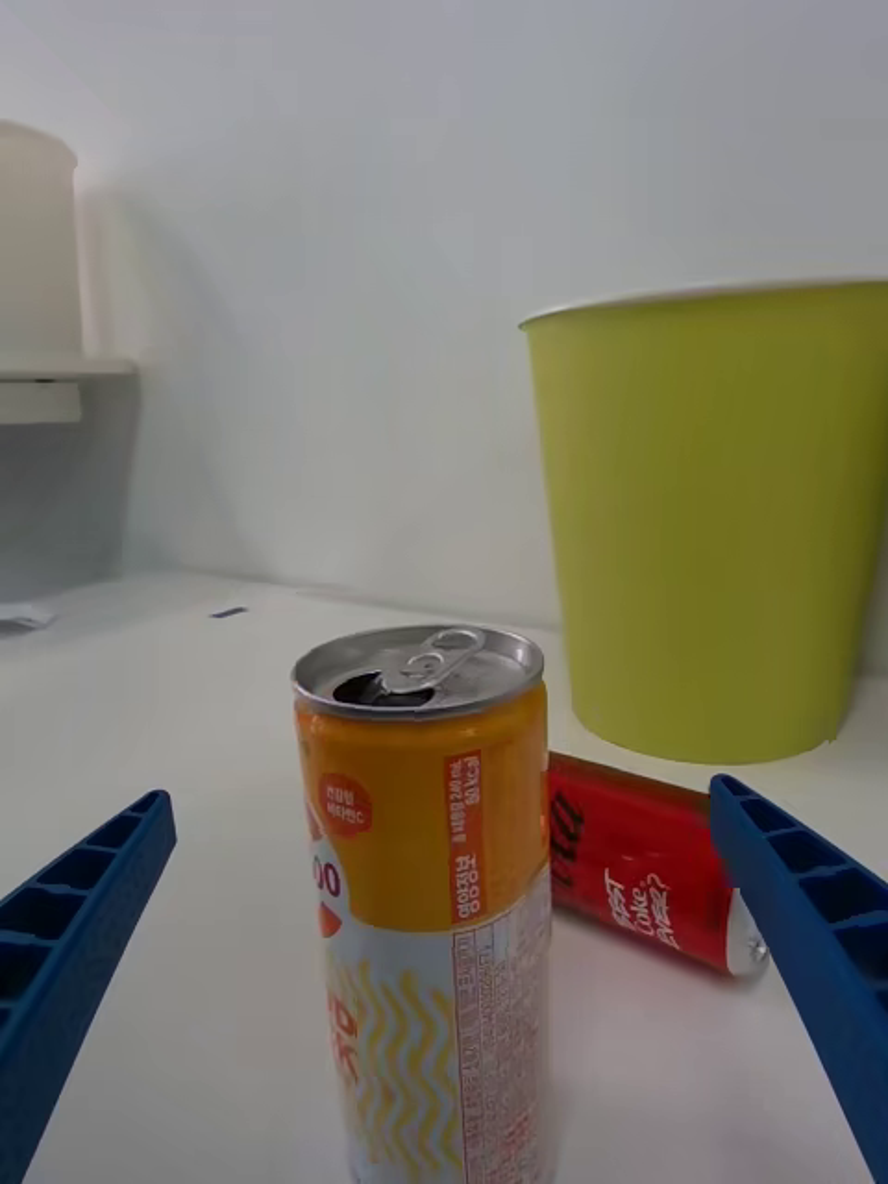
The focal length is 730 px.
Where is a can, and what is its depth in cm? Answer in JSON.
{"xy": [426, 803], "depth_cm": 12.9}
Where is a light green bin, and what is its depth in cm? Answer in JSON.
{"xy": [716, 511], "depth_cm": 33.2}
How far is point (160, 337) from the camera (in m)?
0.808
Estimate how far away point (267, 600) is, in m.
0.751
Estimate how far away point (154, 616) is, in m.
0.724
